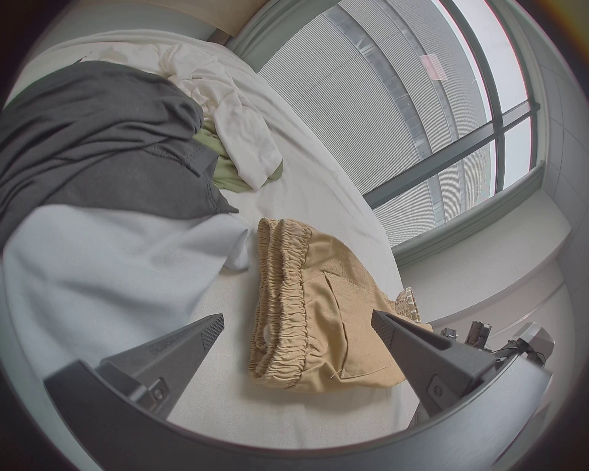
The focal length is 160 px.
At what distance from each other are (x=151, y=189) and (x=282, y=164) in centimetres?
23.5

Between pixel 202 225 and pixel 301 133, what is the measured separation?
634mm

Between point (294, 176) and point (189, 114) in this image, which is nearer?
point (189, 114)

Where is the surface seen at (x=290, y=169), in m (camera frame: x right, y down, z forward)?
(-0.008, -0.142, 0.327)

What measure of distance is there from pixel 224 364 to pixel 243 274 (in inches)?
3.20

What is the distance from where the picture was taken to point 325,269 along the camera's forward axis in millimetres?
188

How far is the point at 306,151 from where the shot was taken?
1.535 ft

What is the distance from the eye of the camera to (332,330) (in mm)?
132

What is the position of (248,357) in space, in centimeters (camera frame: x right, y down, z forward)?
(-3.8, 10.3, 11.2)

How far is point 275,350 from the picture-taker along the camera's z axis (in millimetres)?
98

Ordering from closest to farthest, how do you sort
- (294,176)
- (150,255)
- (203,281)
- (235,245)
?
(150,255) < (203,281) < (235,245) < (294,176)

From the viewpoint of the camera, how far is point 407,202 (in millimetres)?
1423

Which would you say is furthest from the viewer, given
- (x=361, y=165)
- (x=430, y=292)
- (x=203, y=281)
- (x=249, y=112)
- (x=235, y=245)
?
(x=430, y=292)

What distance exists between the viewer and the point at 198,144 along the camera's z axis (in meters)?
0.132

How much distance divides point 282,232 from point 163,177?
0.110 meters

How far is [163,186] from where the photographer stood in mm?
89

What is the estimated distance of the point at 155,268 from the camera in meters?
0.075

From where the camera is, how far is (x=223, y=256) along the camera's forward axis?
0.119m

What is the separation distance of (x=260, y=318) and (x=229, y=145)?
19.2 cm

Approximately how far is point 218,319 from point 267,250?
0.082 meters

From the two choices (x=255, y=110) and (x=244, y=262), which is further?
(x=255, y=110)

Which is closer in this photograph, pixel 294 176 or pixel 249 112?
pixel 249 112

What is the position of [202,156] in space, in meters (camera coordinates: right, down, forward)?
(-0.090, -0.078, 0.132)
